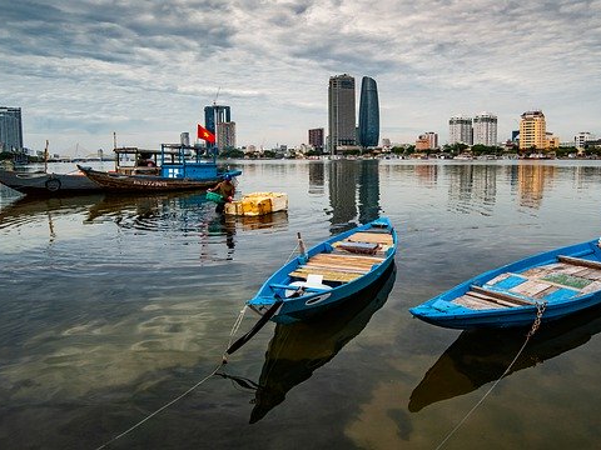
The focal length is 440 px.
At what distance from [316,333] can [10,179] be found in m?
44.7

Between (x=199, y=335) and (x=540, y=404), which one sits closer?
(x=540, y=404)

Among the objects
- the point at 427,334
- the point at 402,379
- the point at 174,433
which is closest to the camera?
the point at 174,433

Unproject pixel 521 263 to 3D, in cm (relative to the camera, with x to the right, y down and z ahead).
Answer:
(694, 120, 1348)

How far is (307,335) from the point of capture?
11.5 metres

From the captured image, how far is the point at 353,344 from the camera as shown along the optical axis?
1095 centimetres

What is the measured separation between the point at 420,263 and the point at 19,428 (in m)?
14.2

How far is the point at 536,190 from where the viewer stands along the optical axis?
158ft

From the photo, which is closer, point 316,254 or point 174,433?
point 174,433

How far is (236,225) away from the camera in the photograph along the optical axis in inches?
1074

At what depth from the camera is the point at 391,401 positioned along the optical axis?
8.43 meters

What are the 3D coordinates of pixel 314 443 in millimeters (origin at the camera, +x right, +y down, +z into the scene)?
(250, 3646, 7394)

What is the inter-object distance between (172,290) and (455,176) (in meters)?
69.8

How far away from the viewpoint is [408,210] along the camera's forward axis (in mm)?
34230

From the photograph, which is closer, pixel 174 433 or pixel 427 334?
pixel 174 433

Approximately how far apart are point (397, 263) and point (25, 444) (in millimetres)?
13753

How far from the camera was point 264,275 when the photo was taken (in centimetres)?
1635

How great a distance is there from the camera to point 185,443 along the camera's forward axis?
7.55 metres

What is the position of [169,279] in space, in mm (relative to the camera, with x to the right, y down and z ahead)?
(-4601, 1931, 16035)

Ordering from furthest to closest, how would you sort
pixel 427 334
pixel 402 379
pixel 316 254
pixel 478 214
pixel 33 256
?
pixel 478 214 > pixel 33 256 > pixel 316 254 > pixel 427 334 > pixel 402 379

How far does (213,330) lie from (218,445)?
4361 millimetres

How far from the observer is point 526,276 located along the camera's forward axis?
12921 mm

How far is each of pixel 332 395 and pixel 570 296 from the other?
278 inches
